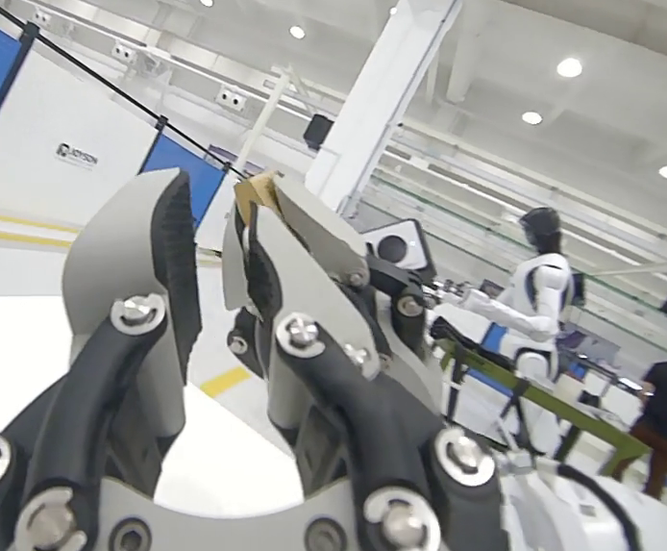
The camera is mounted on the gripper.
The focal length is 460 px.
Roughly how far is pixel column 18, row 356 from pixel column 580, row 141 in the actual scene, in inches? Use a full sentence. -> Going straight from pixel column 18, row 356 to pixel column 580, row 141 covers 320.0 inches.
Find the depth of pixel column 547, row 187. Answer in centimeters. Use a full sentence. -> The camera sees pixel column 547, row 187 at a depth of 746.1 centimeters.
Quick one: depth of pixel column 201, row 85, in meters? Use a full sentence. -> In this image, the depth of pixel column 201, row 85 is roughly 6.990 meters.
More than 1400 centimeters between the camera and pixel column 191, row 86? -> No.
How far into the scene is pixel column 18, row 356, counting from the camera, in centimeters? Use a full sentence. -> The range from the camera to pixel column 18, row 356 is 46.3 centimeters.
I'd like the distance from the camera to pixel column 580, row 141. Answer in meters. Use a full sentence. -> Pixel column 580, row 141 appears at a camera distance of 7.239 meters.
